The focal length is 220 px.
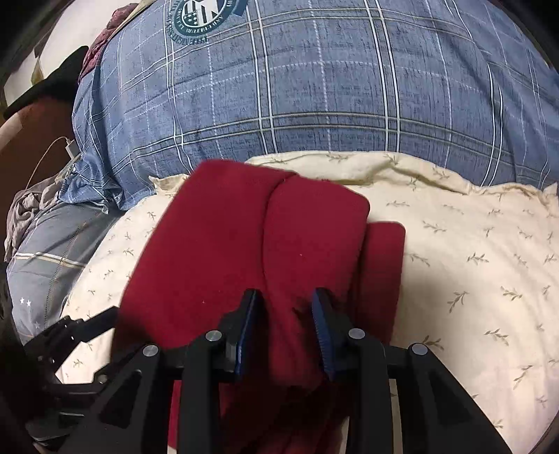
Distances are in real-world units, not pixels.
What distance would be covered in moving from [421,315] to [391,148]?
0.191 m

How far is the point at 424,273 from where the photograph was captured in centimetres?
13.2

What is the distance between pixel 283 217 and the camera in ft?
0.475

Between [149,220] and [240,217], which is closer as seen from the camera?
[240,217]

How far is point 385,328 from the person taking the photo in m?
0.109

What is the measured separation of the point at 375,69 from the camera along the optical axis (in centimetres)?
17.7

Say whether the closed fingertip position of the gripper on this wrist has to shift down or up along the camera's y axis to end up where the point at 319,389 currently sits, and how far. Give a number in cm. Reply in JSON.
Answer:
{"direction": "down", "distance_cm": 4.0}

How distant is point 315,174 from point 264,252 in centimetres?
14.7

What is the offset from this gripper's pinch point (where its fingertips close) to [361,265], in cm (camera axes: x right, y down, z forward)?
(5.1, -1.8, 0.6)

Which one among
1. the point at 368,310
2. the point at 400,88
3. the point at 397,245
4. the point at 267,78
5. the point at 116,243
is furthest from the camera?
the point at 116,243

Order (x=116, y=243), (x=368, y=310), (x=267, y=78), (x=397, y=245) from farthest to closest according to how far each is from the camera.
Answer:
(x=116, y=243)
(x=267, y=78)
(x=397, y=245)
(x=368, y=310)

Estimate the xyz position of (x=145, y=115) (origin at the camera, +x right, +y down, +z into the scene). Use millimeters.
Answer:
(-254, -229, 294)

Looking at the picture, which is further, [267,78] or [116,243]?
[116,243]

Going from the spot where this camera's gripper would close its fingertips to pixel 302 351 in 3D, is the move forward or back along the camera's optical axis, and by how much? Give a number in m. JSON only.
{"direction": "back", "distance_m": 0.032}

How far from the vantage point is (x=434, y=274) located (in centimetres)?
13.0

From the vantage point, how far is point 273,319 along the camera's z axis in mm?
109

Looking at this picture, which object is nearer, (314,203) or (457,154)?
(314,203)

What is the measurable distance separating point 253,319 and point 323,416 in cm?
6.5

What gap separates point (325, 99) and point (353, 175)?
9.9cm

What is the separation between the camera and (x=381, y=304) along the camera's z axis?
0.386ft

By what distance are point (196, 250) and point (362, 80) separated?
251 millimetres

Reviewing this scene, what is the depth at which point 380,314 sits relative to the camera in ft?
0.374

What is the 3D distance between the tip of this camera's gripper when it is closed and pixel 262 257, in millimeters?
28

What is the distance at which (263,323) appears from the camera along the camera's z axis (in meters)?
0.109

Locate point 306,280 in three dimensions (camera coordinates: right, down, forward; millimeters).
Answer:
(14, 24, 119)

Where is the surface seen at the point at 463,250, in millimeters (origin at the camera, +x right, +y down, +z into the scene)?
(151, 11, 133)

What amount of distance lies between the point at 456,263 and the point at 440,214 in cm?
6.3
